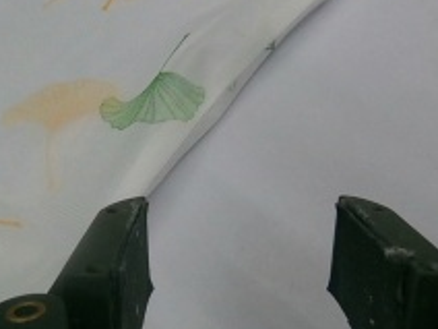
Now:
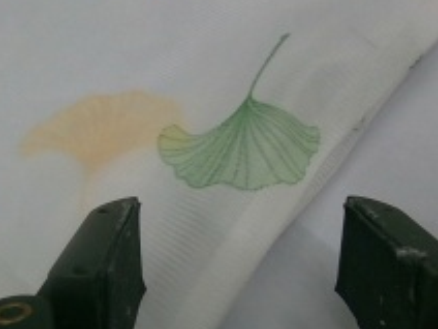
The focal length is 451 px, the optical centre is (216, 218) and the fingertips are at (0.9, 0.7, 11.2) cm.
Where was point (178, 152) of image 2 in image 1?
[114, 113]
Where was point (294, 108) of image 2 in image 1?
[186, 74]
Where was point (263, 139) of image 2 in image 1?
[164, 93]
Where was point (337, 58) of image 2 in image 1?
[217, 44]
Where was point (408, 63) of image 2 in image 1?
[264, 45]
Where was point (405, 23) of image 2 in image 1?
[264, 21]
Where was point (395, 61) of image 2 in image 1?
[257, 44]
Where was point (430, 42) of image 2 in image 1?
[280, 32]
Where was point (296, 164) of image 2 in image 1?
[188, 109]
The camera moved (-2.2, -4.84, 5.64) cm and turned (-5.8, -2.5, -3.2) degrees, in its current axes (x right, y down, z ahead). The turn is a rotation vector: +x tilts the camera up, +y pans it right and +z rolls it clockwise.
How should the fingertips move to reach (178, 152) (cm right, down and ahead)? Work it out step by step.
Match in image 1: (114, 113)
Lens distortion: small
With the camera's turn undone = (114, 113) rotated by (5.8, 2.5, 3.2) degrees = (139, 60)
Shift in y = 60 - 152 = -92 px
Pixels from centre = 60 - 218 = -158 px
Depth = (focal length * move down - pixels from centre * move ahead) / shift = (451 * (-4.84) - (-158) * 5.64) / (-92) = (-2182.84 - (-891.12)) / (-92) = -1291.72 / (-92) = 14.0 cm
Right of the camera = (x - centre x) * depth / focal length = (178 - 216) * 14.0 / 451 = -1.2 cm
Down from the camera = (y - centre y) * depth / focal length = (152 - 218) * 14.0 / 451 = -2.0 cm
From the fingertips = (right, down, depth) - fingertips = (-1.2, -2.0, 14.0) - (0.9, 0.7, 11.2) = (-2.1, -2.7, 2.8) cm
Between the fingers? no
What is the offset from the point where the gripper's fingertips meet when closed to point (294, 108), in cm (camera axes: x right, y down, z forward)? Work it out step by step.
Match in image 1: (186, 74)
Lens distortion: small
With the camera's turn undone = (186, 74) rotated by (5.8, 2.5, 3.2) degrees = (215, 21)
Shift in y = 21 - 108 = -87 px
Pixels from centre = 21 - 218 = -197 px
Depth = (focal length * move down - pixels from centre * move ahead) / shift = (451 * (-4.84) - (-197) * 5.64) / (-87) = (-2182.84 - (-1111.08)) / (-87) = -1071.76 / (-87) = 12.3 cm
Right of the camera = (x - centre x) * depth / focal length = (294 - 216) * 12.3 / 451 = 2.1 cm
Down from the camera = (y - centre y) * depth / focal length = (108 - 218) * 12.3 / 451 = -3.0 cm
From the fingertips = (right, down, depth) - fingertips = (2.1, -3.0, 12.3) - (0.9, 0.7, 11.2) = (1.2, -3.7, 1.1) cm
Between the fingers? no
